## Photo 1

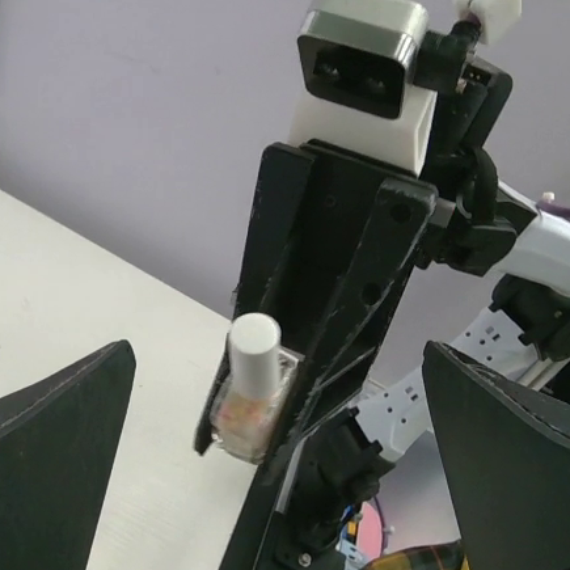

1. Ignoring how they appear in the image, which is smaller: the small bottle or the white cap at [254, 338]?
The white cap
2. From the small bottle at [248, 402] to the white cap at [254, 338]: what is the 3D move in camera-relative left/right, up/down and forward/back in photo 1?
3 millimetres to the right / 23 millimetres up / 18 millimetres back
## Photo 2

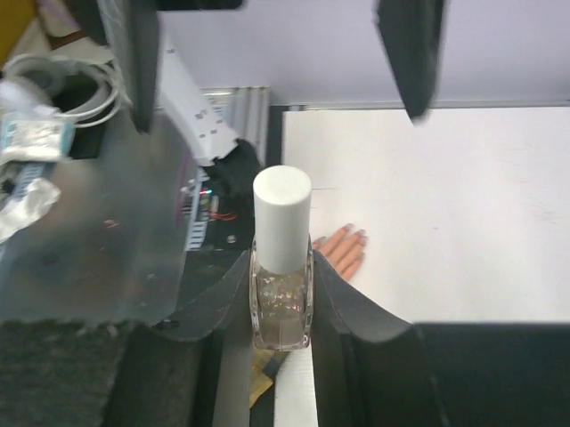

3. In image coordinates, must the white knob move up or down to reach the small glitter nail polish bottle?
Down
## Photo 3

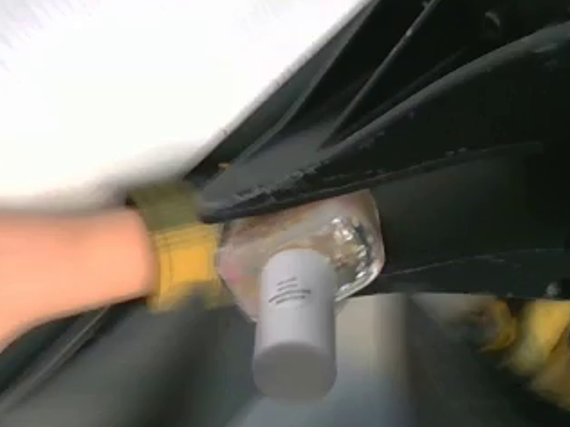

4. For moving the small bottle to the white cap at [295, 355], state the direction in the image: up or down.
Down
